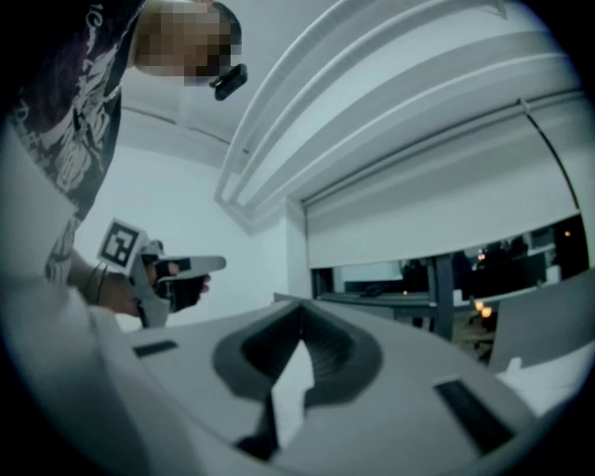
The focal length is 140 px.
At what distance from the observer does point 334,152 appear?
0.816m

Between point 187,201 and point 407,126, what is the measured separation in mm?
2003

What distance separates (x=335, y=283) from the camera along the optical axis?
1.093m

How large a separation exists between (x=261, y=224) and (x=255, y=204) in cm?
32.8

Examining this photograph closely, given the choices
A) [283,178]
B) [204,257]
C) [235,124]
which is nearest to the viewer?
[204,257]

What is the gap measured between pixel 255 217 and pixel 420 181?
169.6cm

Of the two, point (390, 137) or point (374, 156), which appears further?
point (374, 156)

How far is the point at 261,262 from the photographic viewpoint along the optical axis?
4.765ft

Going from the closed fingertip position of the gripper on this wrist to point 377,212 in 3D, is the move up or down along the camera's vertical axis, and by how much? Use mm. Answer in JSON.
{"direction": "up", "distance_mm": 185}

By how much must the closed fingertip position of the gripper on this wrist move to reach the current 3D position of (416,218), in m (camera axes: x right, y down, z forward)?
(0.595, -0.133, 0.488)

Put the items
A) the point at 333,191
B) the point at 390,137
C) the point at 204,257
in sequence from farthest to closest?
the point at 333,191
the point at 390,137
the point at 204,257

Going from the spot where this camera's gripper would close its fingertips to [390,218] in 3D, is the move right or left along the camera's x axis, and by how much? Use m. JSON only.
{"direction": "right", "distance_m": 0.511}

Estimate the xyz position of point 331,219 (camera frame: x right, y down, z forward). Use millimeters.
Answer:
(233, -112, 1043)

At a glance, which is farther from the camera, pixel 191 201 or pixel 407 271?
pixel 191 201

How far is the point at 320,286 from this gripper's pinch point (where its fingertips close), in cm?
109.2

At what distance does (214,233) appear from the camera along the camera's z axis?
1456 mm

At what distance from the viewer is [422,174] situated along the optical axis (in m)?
0.572

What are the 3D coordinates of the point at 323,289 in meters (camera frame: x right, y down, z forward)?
(0.189, 0.462, 1.125)

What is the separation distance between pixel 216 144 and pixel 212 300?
219.9 centimetres

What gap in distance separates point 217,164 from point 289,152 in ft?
4.540

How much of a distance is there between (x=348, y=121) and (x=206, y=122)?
2.379 m

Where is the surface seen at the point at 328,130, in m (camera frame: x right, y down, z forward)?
(0.180, -0.669, 0.772)

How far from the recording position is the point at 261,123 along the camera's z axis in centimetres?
182.2

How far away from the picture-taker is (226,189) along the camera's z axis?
5.480 ft

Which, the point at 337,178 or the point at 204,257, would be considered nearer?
the point at 204,257

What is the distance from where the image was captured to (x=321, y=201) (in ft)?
3.776

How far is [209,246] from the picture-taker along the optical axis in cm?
139.1
